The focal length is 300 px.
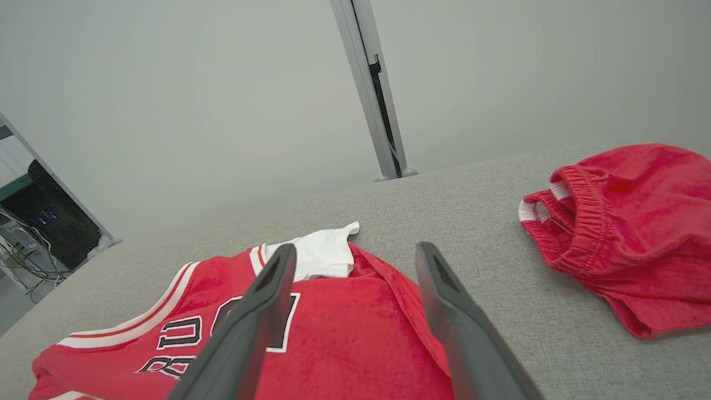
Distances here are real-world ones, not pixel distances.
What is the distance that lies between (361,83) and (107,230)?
96.7 centimetres

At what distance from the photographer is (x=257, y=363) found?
0.069m

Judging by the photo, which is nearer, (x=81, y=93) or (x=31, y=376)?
(x=31, y=376)

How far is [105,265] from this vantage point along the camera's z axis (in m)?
0.540

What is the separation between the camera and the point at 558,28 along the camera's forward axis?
53.9 cm

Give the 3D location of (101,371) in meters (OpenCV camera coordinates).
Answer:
(-0.211, 0.141, 0.224)

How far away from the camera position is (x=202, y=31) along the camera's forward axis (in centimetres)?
63.1

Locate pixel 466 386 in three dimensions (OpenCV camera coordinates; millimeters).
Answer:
(25, 43, 64)

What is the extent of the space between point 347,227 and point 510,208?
16.9cm

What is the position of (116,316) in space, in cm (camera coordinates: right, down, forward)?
(-30.2, 14.7, 35.2)

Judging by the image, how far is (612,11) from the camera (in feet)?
1.678

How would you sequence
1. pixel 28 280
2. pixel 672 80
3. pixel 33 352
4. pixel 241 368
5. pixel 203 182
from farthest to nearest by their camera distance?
pixel 28 280, pixel 203 182, pixel 672 80, pixel 33 352, pixel 241 368

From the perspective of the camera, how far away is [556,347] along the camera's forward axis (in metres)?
0.173

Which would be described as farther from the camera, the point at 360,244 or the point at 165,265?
the point at 165,265

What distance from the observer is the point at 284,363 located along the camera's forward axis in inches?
6.97

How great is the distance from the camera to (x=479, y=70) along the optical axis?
0.596 metres

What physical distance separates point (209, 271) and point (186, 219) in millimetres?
680

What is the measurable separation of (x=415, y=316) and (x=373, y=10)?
0.577m

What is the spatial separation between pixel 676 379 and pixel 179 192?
3.219 ft

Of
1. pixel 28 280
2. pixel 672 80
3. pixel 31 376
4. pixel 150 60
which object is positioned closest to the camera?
pixel 31 376

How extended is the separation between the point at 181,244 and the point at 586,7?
0.794 metres

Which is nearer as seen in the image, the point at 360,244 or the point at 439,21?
the point at 360,244

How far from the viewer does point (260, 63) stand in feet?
2.124
